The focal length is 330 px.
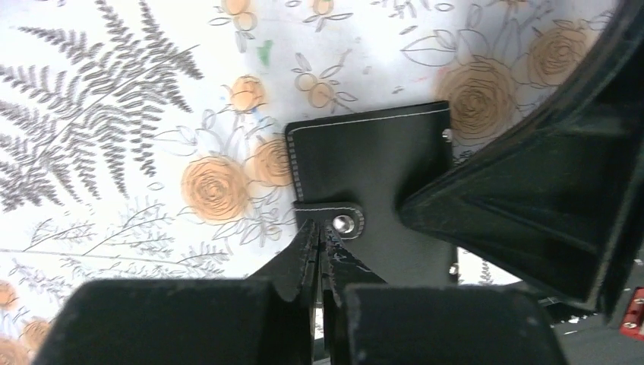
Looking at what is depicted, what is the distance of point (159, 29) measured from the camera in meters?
0.17

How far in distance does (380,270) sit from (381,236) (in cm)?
2.0

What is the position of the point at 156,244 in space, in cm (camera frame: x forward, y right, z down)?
(20.0, -10.3, 3.6)

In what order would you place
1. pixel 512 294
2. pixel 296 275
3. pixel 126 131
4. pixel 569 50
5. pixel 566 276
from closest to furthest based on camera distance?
pixel 512 294 → pixel 296 275 → pixel 566 276 → pixel 569 50 → pixel 126 131

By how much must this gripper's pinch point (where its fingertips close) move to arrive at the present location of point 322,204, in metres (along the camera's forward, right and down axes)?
(0.018, 0.002, -0.009)

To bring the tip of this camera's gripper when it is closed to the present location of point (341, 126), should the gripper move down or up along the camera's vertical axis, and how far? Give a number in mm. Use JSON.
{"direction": "up", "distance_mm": 47}

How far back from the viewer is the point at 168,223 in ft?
0.64

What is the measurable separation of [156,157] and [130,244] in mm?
61

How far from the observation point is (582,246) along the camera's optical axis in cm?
10.6

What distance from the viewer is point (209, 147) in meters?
0.18

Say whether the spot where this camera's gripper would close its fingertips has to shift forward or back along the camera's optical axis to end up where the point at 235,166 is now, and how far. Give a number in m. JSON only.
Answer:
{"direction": "forward", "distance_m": 0.033}

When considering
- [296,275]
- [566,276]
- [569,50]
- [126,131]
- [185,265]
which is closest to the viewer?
[296,275]

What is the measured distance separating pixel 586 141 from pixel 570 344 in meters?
0.16

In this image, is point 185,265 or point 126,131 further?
point 185,265

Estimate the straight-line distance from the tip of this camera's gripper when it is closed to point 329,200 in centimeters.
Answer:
2.3

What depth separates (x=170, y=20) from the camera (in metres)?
0.16

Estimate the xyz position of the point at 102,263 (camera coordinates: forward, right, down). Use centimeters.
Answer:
(20.7, -14.1, 5.0)

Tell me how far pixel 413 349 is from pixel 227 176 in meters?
0.17

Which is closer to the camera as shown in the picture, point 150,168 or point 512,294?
point 512,294

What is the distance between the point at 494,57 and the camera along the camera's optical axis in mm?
157

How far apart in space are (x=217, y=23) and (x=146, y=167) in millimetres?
89

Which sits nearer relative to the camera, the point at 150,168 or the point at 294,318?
the point at 294,318

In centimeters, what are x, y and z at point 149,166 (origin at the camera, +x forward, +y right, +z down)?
(18.6, -9.9, -1.1)

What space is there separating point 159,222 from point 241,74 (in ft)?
0.33

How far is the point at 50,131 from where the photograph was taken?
0.18 meters

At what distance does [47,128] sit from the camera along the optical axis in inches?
7.25

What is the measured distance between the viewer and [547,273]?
0.12 metres
